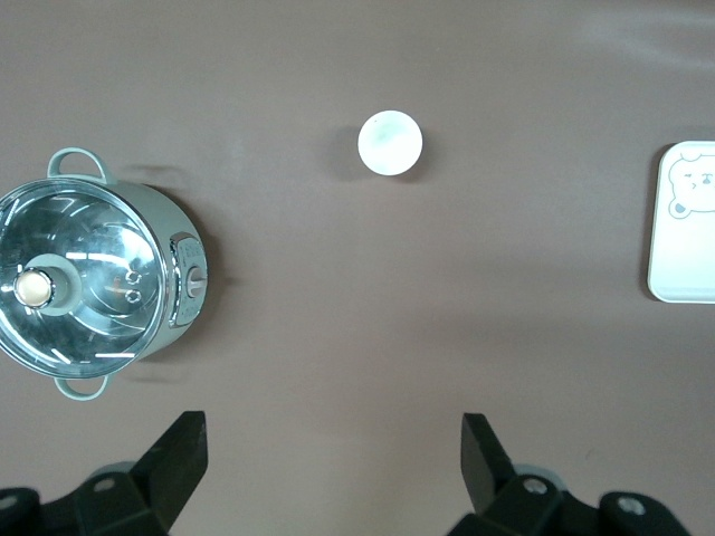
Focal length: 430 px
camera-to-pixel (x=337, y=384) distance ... 649 mm
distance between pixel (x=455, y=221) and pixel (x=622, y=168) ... 241 mm
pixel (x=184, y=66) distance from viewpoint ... 600 mm
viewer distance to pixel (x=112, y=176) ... 527 mm
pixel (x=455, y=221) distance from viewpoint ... 613 mm
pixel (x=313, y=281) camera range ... 631 mm
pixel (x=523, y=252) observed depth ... 614 mm
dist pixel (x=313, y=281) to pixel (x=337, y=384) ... 159 mm
